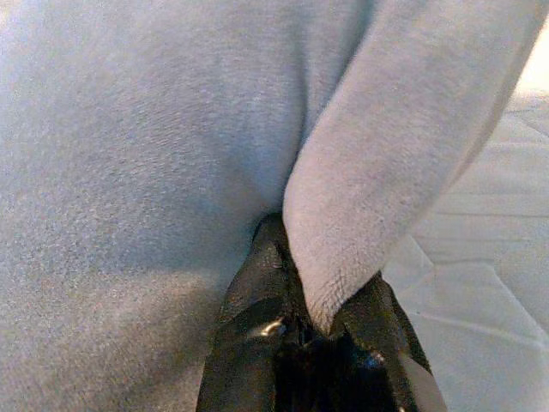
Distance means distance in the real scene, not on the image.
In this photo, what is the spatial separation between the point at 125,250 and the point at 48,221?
1.6cm

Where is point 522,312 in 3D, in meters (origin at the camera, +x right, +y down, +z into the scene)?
(0.138, 0.060, 0.193)

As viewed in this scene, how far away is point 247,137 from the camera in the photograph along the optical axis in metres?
0.078

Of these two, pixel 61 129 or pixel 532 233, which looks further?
pixel 532 233

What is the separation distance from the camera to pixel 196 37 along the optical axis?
76mm

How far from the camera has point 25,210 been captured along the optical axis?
72mm

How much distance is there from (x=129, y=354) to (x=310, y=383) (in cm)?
3.7

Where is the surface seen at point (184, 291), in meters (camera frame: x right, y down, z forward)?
(-0.019, 0.019, 0.077)

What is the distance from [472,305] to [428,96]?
19.0cm

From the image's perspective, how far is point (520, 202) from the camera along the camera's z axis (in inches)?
9.07

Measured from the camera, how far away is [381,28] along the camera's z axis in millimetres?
70

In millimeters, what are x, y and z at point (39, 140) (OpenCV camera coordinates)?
(-49, -13, 74)

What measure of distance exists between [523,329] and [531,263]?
0.131 ft

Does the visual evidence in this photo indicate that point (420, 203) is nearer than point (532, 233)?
Yes

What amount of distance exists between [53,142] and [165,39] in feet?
0.105

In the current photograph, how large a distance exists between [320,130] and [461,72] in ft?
0.090

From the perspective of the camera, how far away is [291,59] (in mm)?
76

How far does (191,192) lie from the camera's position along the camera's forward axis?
0.076 meters

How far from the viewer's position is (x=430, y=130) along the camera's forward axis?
62mm

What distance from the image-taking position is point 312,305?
6.2 cm

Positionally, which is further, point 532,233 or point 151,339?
point 532,233
